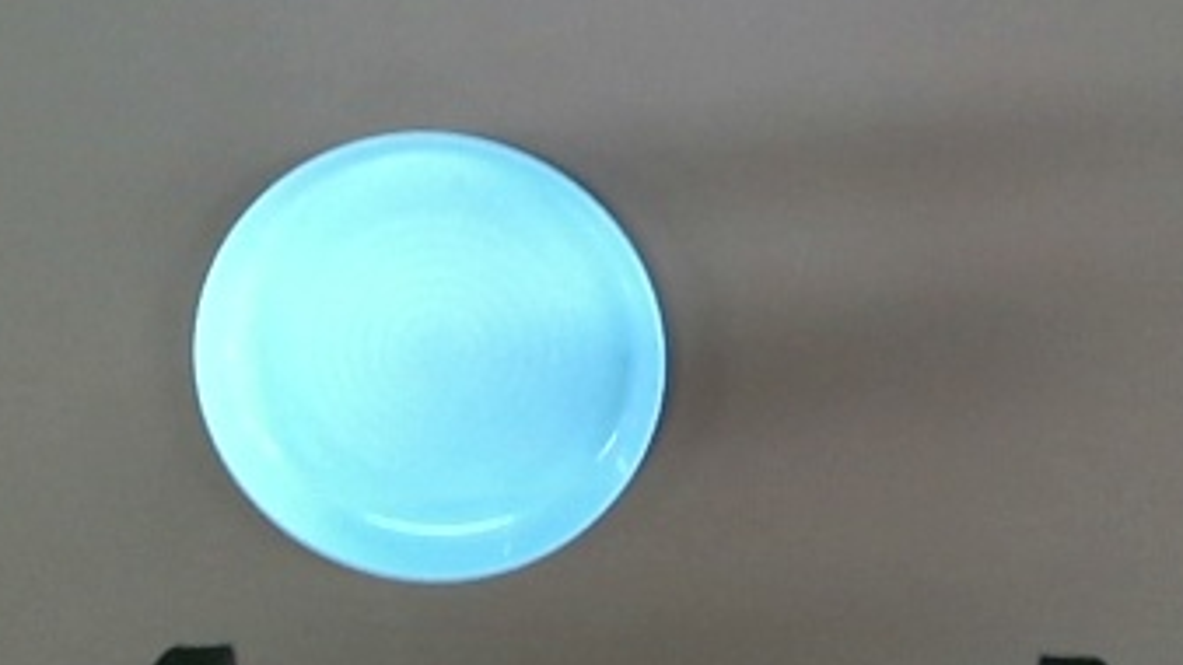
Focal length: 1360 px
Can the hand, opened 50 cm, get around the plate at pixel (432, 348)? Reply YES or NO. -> YES
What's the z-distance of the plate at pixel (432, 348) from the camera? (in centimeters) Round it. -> The camera is 55 cm from the plate at pixel (432, 348).
